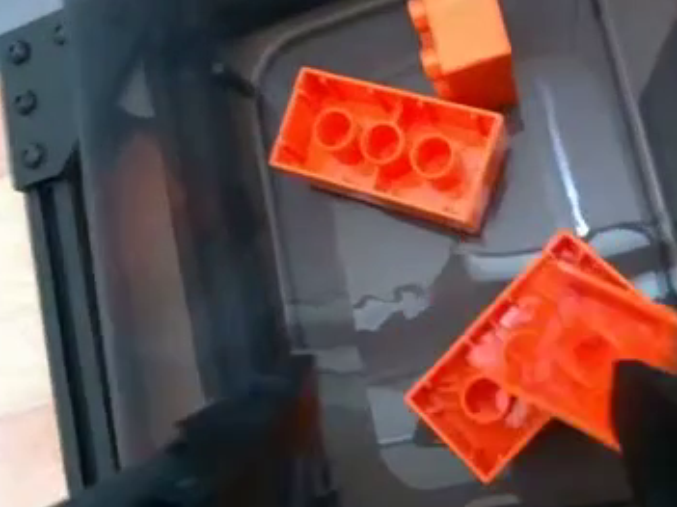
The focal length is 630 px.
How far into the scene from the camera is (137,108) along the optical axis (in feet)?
0.732

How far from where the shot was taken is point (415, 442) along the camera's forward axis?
0.640 feet

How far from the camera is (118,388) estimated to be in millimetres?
215

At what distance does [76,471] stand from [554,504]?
0.518 feet

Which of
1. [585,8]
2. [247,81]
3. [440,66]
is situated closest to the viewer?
[440,66]

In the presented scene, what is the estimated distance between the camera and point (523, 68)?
0.201 metres

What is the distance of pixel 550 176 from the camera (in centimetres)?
19.3

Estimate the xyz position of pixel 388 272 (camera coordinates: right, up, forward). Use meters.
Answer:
(0.017, -0.007, 0.207)

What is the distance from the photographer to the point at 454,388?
16.0cm

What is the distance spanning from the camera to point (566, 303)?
0.145 meters

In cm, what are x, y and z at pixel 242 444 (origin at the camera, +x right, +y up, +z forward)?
(-1.1, -2.3, 7.4)

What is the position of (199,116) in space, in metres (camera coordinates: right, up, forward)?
(-0.047, 0.047, 0.223)

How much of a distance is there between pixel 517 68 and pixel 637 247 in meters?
0.070

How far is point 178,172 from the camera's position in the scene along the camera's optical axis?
220mm

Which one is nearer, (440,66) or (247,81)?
(440,66)

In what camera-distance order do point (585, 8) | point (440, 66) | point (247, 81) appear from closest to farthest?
point (440, 66)
point (585, 8)
point (247, 81)

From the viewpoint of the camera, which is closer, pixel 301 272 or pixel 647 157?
pixel 647 157

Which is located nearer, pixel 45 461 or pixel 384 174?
pixel 384 174

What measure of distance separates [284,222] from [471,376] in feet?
0.306

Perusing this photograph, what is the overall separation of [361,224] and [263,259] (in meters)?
0.036

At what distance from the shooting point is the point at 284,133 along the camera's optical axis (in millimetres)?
199

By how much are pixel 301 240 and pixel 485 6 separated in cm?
9.5

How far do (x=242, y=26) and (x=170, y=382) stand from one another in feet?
0.413
